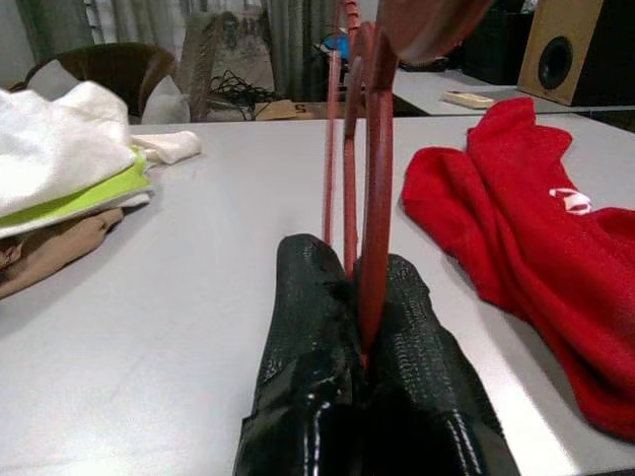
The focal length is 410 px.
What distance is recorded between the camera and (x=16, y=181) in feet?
0.968

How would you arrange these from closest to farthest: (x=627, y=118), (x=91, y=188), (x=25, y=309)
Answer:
(x=25, y=309)
(x=91, y=188)
(x=627, y=118)

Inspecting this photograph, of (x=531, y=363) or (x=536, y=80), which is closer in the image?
(x=531, y=363)

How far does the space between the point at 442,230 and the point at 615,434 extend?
0.592 feet

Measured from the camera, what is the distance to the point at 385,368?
60 millimetres

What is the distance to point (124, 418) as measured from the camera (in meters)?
0.201

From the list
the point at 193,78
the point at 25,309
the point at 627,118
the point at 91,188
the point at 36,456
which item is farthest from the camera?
the point at 193,78

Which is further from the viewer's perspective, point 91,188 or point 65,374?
point 91,188

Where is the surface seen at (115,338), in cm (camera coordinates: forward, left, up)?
(25.0, 12.3, -6.1)

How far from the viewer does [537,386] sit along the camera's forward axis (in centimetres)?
21.2

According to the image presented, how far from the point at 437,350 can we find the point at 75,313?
10.89 inches

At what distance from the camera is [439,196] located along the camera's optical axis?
38.5cm

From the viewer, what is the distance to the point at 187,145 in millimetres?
516

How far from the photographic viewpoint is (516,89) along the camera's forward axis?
1.028m

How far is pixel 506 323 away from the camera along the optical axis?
0.824 feet

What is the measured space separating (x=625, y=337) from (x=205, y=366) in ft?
0.709

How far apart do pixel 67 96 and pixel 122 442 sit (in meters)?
0.394

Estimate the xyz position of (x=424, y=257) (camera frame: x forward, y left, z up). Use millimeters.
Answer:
(315, -83, -15)

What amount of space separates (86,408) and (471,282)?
0.807 ft

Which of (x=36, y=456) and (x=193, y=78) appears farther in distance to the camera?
(x=193, y=78)

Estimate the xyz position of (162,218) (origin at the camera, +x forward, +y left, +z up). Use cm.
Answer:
(37.8, 14.3, 1.8)

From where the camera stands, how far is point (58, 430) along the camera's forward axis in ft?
0.647

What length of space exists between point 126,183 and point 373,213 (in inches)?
15.00
